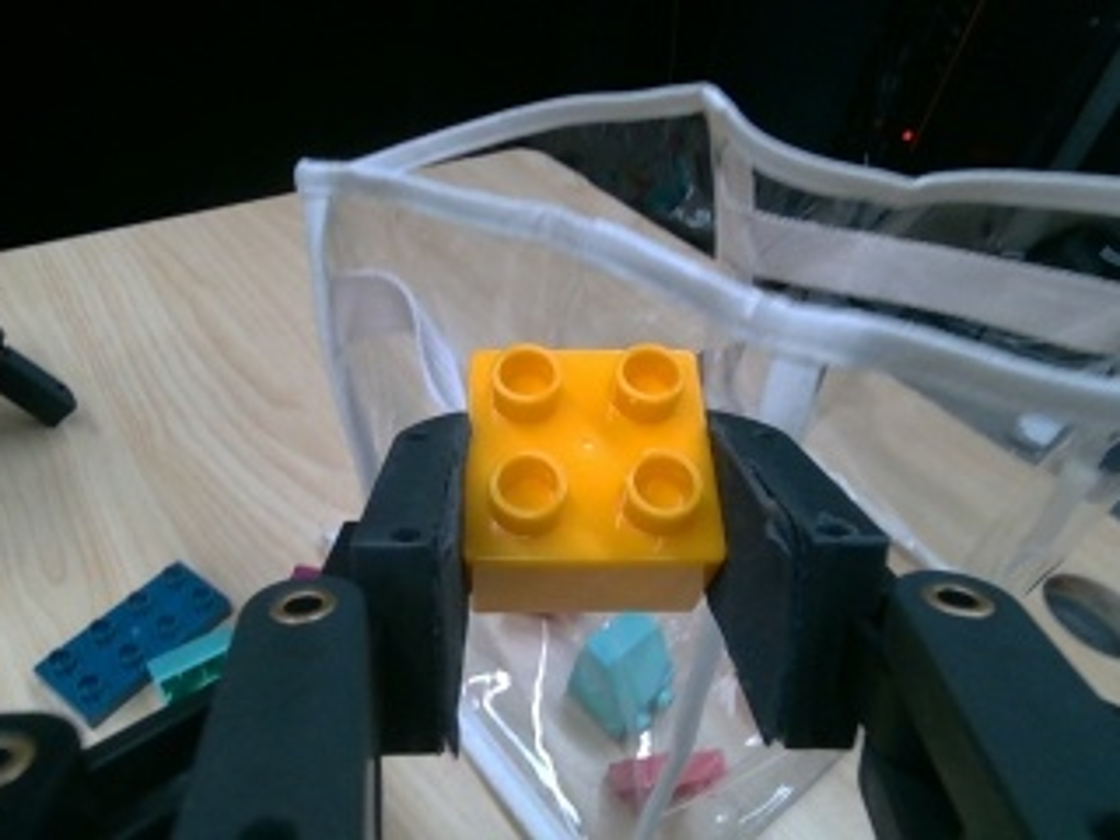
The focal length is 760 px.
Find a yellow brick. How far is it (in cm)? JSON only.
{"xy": [593, 537], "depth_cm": 9.3}
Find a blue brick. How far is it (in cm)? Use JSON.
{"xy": [96, 670], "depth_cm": 27.6}
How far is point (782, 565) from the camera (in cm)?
7.5
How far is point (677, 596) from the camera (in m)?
0.099
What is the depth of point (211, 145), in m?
1.386
